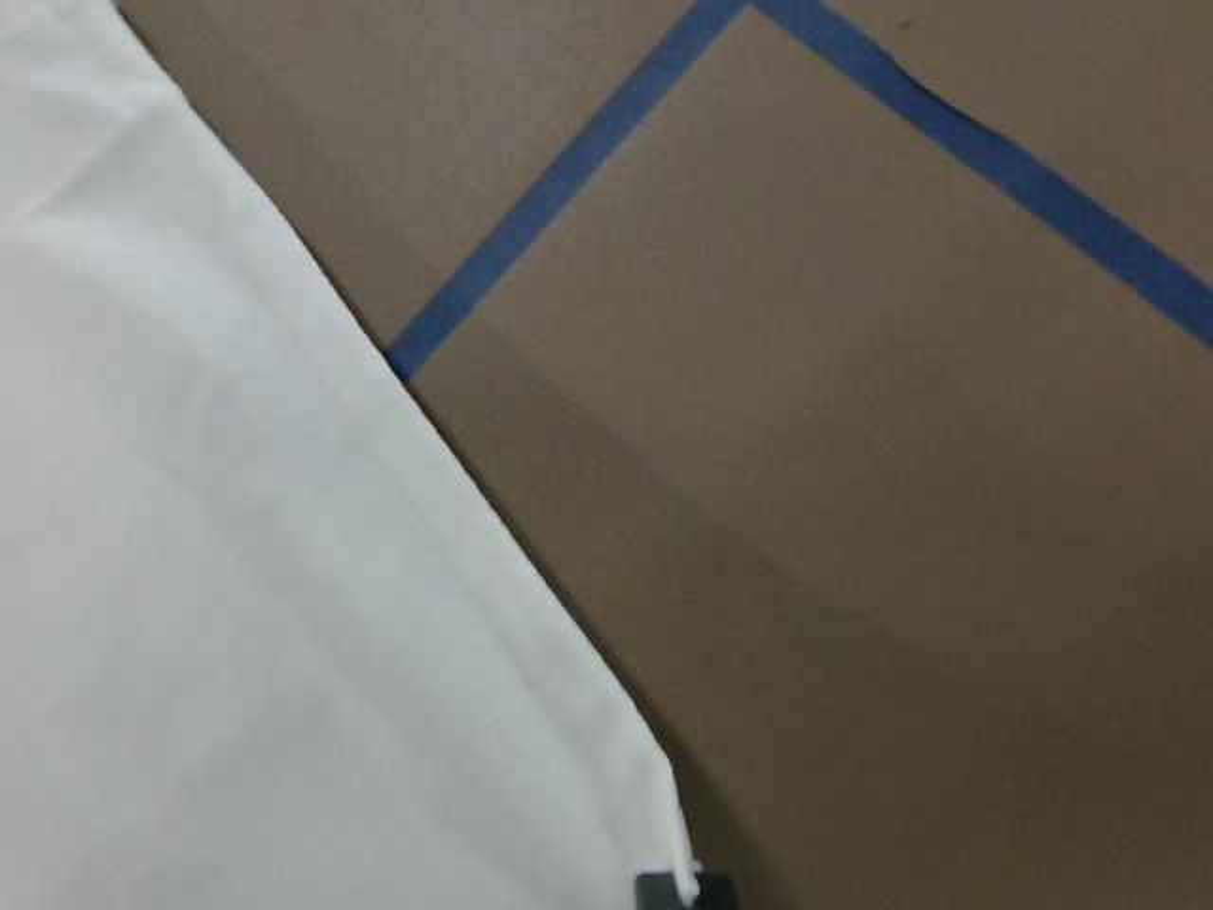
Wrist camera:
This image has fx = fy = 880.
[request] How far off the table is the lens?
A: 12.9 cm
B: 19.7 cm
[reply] B
